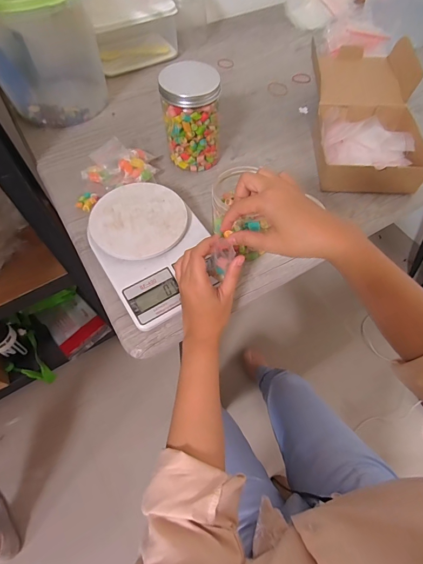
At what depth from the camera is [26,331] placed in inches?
41.64

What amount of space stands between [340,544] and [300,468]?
353mm

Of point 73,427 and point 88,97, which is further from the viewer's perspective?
point 73,427

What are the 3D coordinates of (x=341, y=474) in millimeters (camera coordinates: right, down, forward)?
(216, 319, 515)

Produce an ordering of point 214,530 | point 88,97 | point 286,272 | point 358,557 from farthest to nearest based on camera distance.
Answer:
point 88,97, point 286,272, point 214,530, point 358,557

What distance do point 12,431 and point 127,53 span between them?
3.797ft

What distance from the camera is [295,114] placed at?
64.7 centimetres

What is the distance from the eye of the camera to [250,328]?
1198mm

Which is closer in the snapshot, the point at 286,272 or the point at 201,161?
the point at 286,272

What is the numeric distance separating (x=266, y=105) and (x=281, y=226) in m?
0.47

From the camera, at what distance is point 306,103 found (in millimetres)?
655

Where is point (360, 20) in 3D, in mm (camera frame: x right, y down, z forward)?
(319, -556, 687)

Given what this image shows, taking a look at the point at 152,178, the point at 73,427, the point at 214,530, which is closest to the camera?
the point at 214,530

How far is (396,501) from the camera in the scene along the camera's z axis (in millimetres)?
248

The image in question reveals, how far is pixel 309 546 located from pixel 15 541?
1.07 meters

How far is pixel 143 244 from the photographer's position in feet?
1.45

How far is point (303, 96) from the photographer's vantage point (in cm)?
67.4

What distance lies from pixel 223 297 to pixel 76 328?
894mm

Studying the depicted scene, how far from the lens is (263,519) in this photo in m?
0.43

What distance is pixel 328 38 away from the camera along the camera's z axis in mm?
693

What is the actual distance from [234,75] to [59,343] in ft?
3.09

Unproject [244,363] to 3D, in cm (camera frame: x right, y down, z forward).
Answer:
(12.0, 29.1, 113.9)

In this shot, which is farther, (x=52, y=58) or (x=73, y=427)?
(x=73, y=427)
